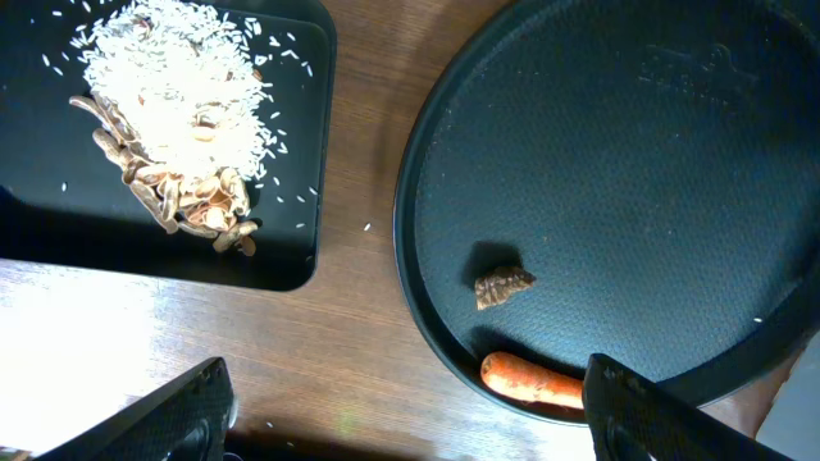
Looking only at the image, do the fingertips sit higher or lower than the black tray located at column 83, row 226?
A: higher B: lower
B
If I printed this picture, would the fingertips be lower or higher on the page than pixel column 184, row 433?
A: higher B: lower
A
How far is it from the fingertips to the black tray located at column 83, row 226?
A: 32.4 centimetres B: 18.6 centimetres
A
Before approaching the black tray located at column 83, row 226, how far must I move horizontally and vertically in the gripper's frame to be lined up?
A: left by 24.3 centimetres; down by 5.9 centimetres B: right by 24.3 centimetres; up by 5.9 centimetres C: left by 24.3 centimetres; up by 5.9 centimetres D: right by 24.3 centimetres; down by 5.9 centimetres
A
